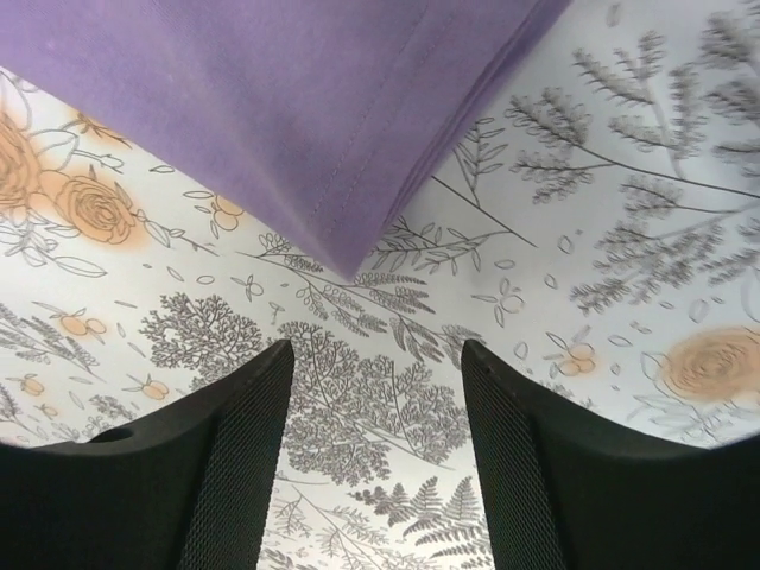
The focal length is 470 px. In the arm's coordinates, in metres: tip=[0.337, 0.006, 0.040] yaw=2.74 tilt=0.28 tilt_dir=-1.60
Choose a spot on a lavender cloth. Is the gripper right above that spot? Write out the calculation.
Lavender cloth: pixel (310, 109)
Going straight down, the gripper lands at: (386, 292)
Gap right in the picture ≈ -0.022 m
Gap up in the picture ≈ 0.065 m
Picture right, in the arm's axes = (cos(yaw), sin(yaw)) = (cos(2.74), sin(2.74)) = (-0.920, 0.391)
Picture up, in the arm's axes = (-sin(yaw), cos(yaw)) = (-0.391, -0.920)
Move = gap right × picture right + gap up × picture up = -0.022 × (-0.920, 0.391) + 0.065 × (-0.391, -0.920) = (-0.005, -0.068) m
New position = tip + move = (0.337, 0.006) + (-0.005, -0.068) = (0.332, -0.062) m
Distance to move = √((-0.005)² + (-0.068)²) = 0.068 m
Lined up (within 0.02 m)? 0.068 ≥ 0.02, so no
